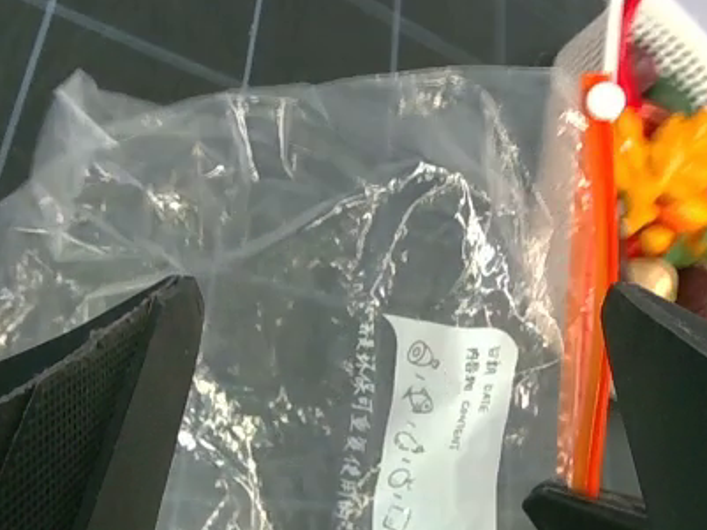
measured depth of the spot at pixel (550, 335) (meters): 0.29
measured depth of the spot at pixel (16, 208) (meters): 0.30
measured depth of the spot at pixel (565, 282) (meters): 0.29
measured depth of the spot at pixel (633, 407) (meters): 0.13
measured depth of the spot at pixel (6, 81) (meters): 0.31
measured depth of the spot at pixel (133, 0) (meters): 0.36
